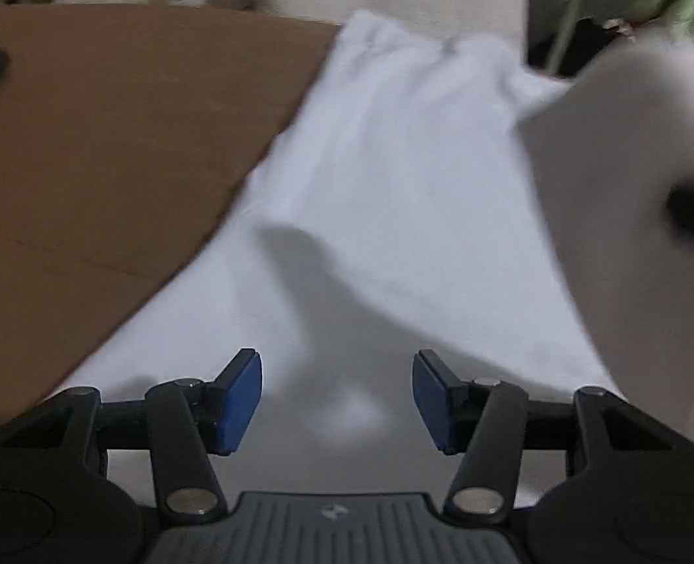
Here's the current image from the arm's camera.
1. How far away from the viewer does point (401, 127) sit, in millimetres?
439 millimetres
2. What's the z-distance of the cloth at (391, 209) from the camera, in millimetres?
366 millimetres
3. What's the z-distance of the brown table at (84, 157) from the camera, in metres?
0.357 metres
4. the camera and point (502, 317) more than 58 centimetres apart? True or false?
false
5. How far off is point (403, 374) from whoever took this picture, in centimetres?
28.4 centimetres
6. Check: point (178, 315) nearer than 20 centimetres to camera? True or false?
false
